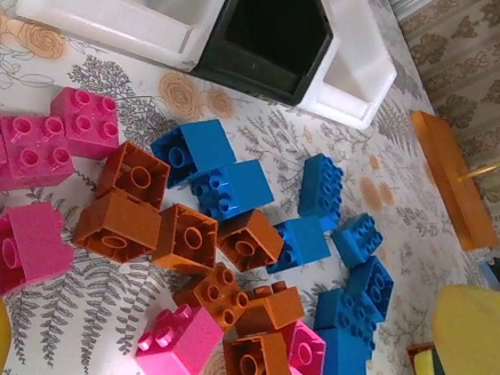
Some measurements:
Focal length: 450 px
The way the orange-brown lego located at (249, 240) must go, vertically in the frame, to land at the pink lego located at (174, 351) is down.
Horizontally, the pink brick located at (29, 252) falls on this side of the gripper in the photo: left
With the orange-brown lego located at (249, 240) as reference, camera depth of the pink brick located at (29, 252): closer.
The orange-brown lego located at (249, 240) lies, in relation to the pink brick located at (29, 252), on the right side of it in the image.
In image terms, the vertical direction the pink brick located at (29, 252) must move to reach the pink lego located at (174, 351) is down.
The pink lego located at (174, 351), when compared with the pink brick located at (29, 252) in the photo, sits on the right.
